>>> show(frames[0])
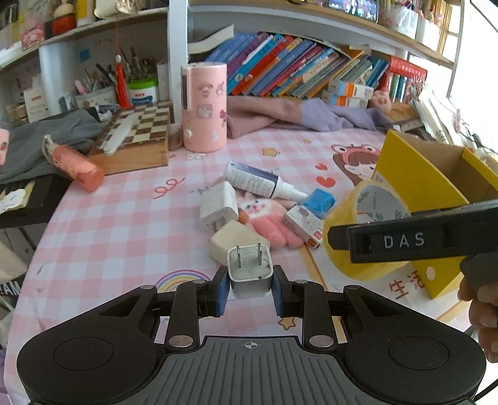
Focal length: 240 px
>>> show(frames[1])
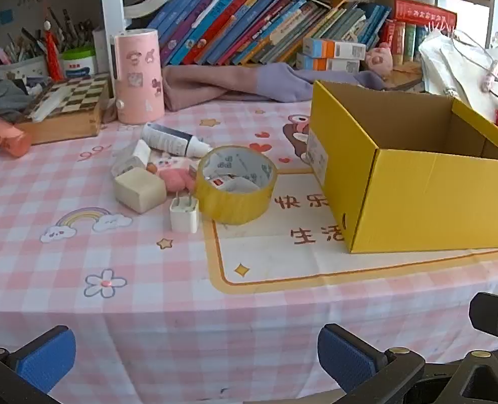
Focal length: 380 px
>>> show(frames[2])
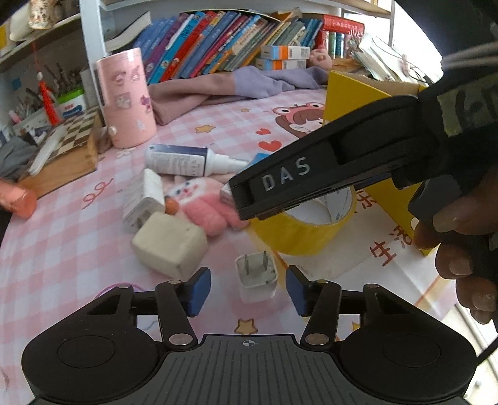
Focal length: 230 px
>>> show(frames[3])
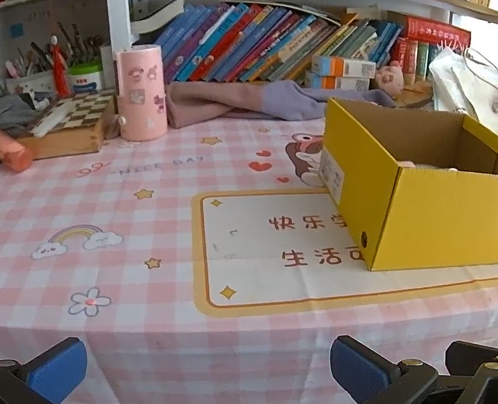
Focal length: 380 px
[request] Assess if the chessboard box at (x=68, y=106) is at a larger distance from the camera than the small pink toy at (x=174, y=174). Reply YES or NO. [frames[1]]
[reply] YES
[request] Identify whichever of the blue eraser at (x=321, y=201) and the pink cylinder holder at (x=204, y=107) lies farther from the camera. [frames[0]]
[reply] the pink cylinder holder
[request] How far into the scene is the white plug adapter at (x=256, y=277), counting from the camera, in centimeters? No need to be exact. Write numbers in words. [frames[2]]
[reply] fifteen centimetres
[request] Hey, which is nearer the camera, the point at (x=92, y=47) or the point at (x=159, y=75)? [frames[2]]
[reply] the point at (x=92, y=47)
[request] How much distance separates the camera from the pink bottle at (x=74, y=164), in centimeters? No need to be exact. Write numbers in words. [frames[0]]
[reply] thirty-one centimetres
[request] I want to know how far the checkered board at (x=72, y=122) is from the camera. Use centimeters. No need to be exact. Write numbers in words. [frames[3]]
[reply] sixty centimetres
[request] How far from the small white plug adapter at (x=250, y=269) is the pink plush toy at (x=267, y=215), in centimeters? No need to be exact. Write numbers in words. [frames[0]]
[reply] seventeen centimetres
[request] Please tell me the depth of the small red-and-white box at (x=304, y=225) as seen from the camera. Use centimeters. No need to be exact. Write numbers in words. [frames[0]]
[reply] twenty-seven centimetres
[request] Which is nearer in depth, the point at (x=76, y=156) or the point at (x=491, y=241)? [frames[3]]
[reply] the point at (x=491, y=241)
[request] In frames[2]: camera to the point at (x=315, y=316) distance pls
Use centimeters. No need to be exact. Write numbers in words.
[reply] seven centimetres
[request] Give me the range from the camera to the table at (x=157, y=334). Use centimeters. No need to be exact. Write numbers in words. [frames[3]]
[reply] twenty-nine centimetres
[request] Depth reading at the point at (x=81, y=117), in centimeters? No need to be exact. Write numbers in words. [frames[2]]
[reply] thirty-nine centimetres
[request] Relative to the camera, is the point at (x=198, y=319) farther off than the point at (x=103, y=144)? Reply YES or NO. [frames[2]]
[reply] NO
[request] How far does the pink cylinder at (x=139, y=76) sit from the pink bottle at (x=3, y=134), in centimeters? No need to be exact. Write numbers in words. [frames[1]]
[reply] twenty-five centimetres
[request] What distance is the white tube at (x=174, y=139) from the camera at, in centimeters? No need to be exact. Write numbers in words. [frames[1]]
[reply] forty-nine centimetres
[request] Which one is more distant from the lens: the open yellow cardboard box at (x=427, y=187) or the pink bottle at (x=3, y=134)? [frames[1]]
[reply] the pink bottle
